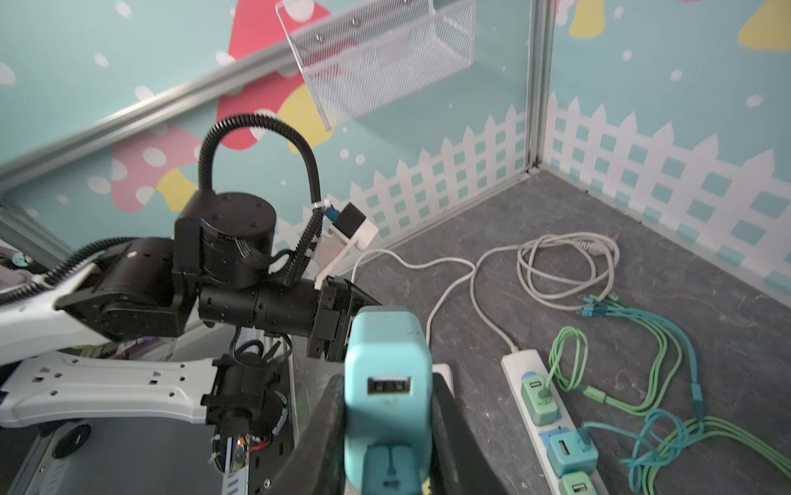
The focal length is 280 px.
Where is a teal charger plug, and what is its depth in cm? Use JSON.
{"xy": [388, 356], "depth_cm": 8.0}
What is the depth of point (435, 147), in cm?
66.0
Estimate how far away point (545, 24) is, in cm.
56.4
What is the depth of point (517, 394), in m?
0.373
